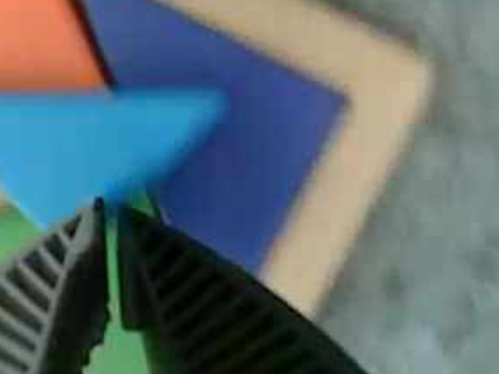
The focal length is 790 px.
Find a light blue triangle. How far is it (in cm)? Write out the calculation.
Position in the image: (73, 143)
Edge pixels: (67, 92), (70, 216)
Apparent size = sqrt((70 - 67)**2 + (216 - 92)**2) = 124 px
Real size ~ 2.0 cm
Depth = focal length * real size / apparent size = 790 * 2.0 / 124 = 12.7 cm
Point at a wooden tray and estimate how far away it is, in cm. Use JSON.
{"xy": [378, 76], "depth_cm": 12.2}
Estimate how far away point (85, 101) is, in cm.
12.4
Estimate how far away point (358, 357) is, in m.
0.139
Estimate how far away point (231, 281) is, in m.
0.106
